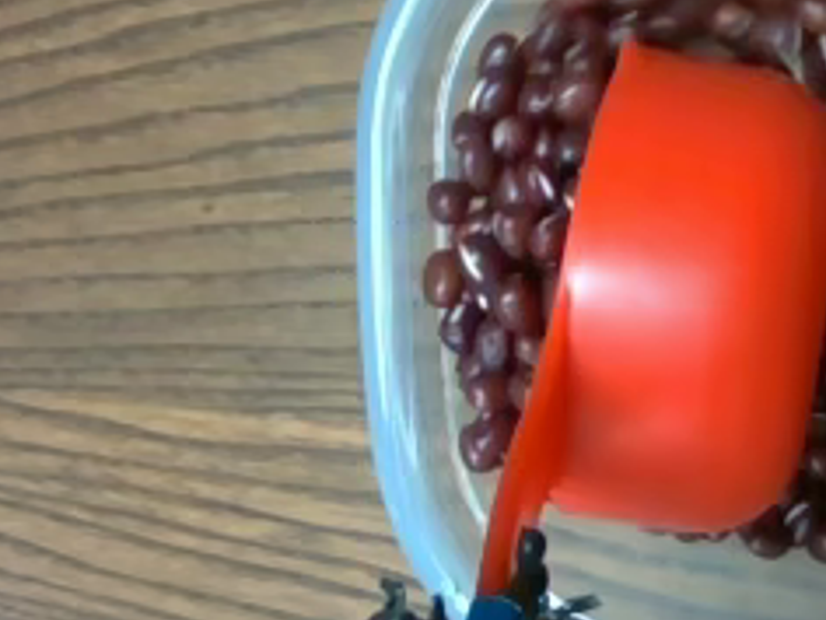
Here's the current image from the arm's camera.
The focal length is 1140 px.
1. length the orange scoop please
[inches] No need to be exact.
2
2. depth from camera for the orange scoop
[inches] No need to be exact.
5
